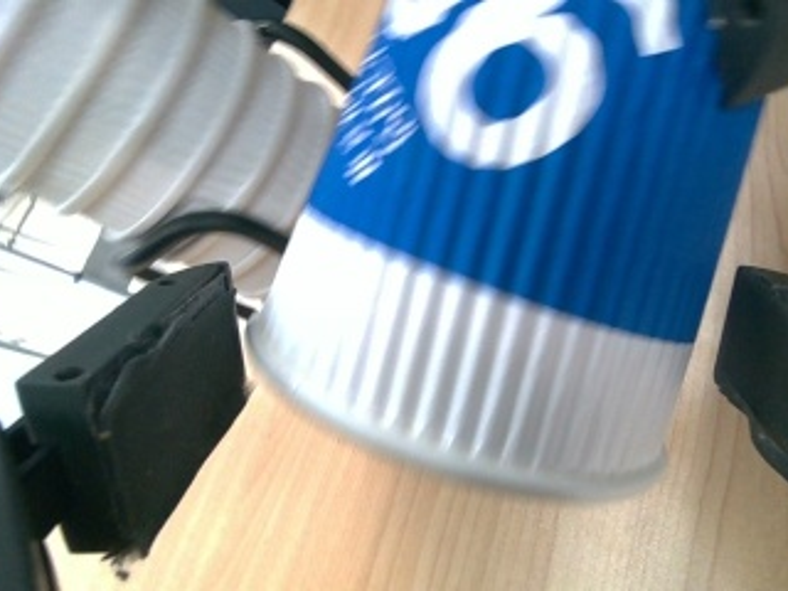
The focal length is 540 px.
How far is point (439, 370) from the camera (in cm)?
7.1
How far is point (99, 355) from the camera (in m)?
0.066
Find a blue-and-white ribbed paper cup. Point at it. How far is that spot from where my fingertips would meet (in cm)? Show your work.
Where the fingertips would meet: pixel (490, 331), depth ≈ 11.4 cm
Blue-and-white ribbed paper cup: pixel (476, 323), depth ≈ 6.9 cm
Ahead = object depth − fingertip depth = 6.9 − 11.4 = -4.5 cm
Right of the fingertips ≈ -0.6 cm
Down from the fingertips ≈ -0.4 cm
Total distance = √(ahead² + right² + down²) = √((-4.5)² + (-0.6)² + (-0.4)²) = 4.6 cm
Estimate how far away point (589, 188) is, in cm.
6.7
